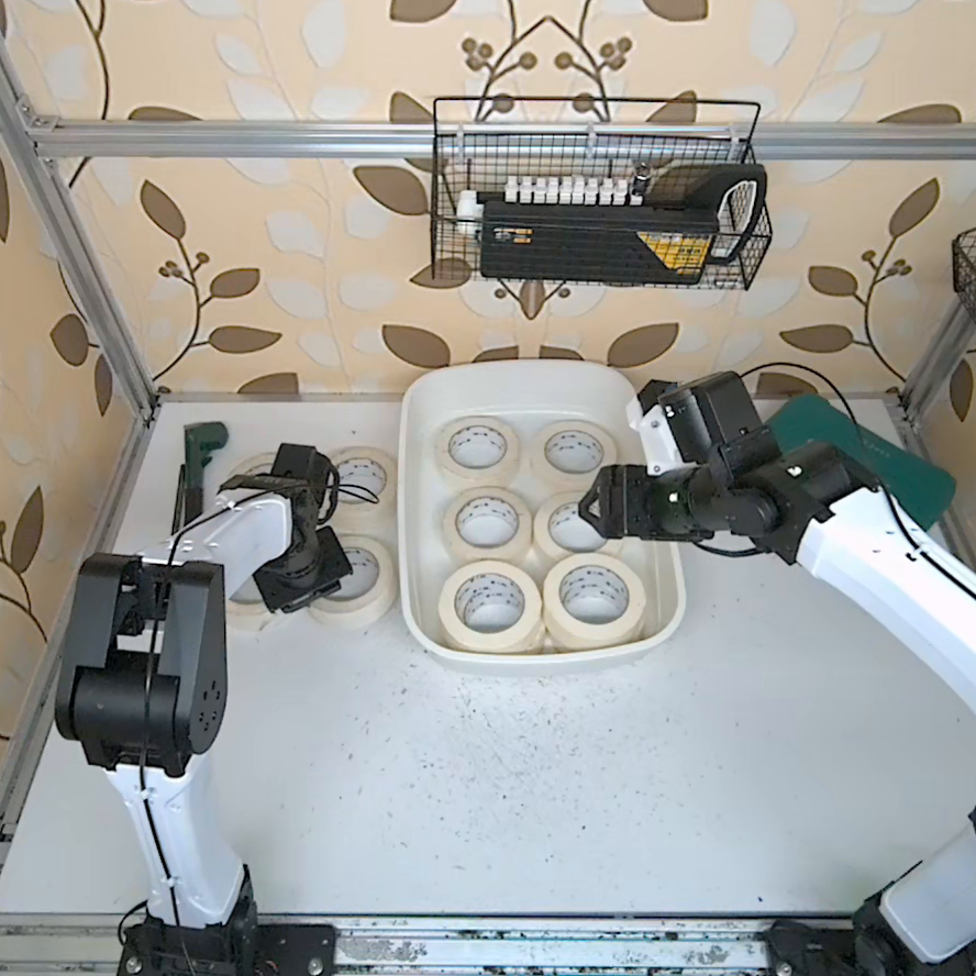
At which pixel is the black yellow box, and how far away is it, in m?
(672, 230), 0.845 m
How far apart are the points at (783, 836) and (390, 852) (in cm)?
40.6
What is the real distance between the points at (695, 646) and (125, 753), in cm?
66.5
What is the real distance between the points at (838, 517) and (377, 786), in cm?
57.0
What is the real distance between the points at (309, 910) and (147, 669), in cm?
42.9
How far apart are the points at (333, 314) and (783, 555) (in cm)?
77.2
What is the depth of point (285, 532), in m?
0.715
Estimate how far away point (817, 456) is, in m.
0.592
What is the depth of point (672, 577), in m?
0.933
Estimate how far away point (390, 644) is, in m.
0.973
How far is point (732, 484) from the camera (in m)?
0.614
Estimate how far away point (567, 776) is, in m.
0.876
